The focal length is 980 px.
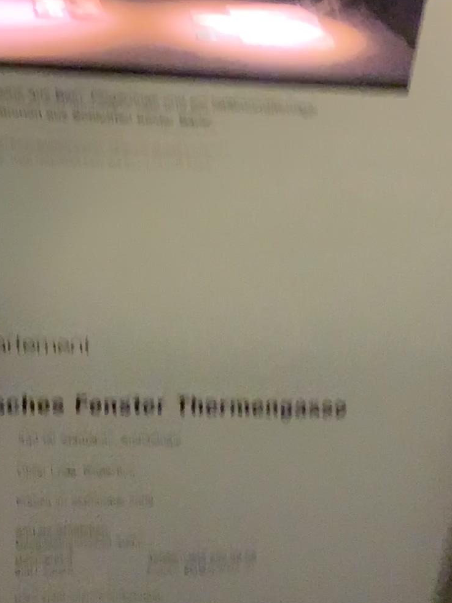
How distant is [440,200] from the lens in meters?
0.58

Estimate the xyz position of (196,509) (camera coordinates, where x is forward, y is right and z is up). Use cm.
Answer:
(68, -2, -14)

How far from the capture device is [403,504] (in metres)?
0.70

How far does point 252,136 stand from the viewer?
0.55 m

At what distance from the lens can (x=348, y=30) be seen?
0.70 metres

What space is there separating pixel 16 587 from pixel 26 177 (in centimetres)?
31

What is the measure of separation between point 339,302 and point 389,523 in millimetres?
187

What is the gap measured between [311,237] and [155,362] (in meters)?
0.13

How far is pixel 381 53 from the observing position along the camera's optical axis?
24.5 inches

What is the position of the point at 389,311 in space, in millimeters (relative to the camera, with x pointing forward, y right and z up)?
(621, 103, -6)

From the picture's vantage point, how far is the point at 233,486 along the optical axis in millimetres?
676

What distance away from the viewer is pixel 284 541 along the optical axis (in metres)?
0.71

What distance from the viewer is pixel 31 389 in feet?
2.02

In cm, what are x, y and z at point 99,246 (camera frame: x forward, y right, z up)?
(57, -7, 3)

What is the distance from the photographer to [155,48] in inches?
23.2
